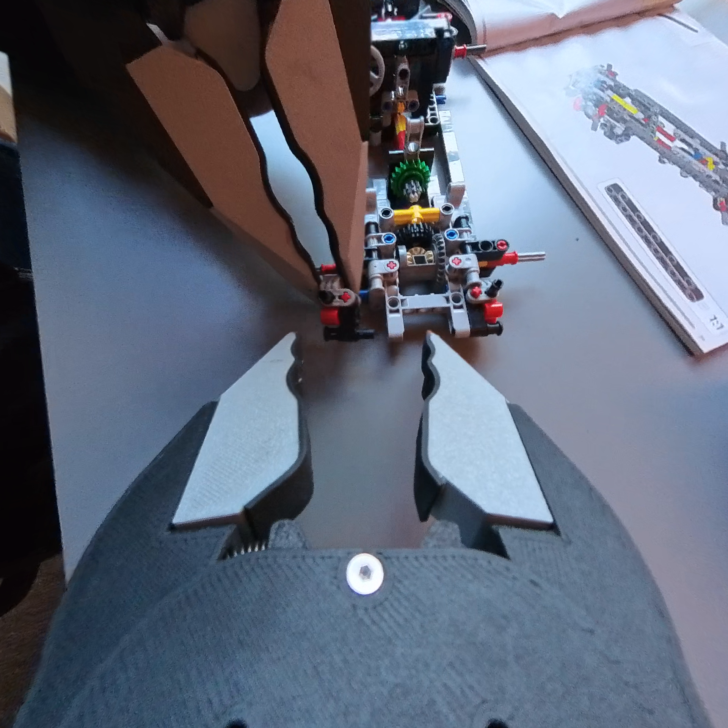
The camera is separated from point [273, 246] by 124 mm.
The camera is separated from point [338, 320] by 138 mm.
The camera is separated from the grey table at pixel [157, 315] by 169 mm.
